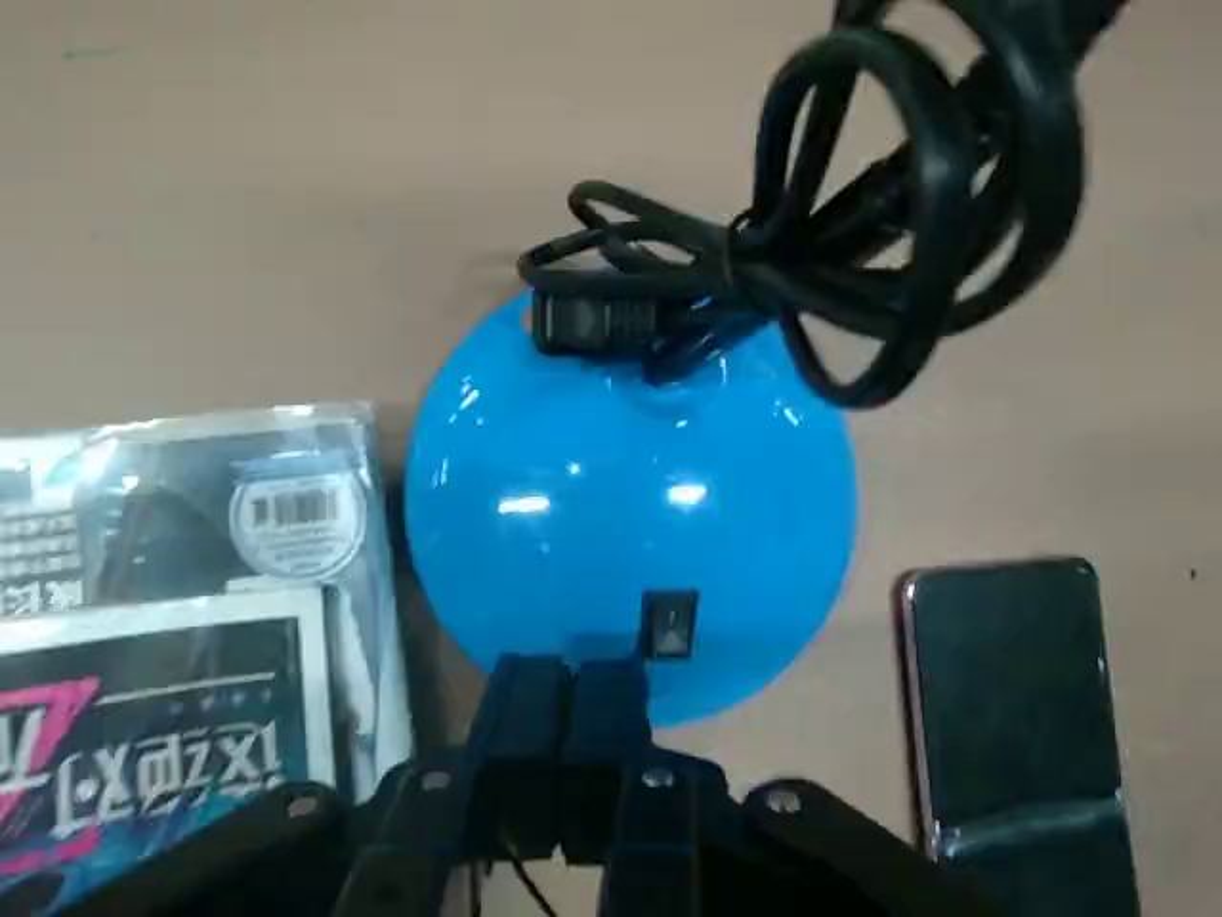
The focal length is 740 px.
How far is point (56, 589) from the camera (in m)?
0.188
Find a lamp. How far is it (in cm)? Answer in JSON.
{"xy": [631, 509], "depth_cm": 21.9}
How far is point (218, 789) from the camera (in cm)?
18.5
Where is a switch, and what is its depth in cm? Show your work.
Position in the image: (669, 623)
Endpoints: (665, 659), (670, 591)
Size in pixels = sqrt((670 - 665)**2 + (659 - 591)**2) = 68 px
Physical size ~ 1.9 cm
Depth = focal length * physical size / size in pixels = 740 * 1.9 / 68 = 20.7 cm
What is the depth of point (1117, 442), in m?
0.267
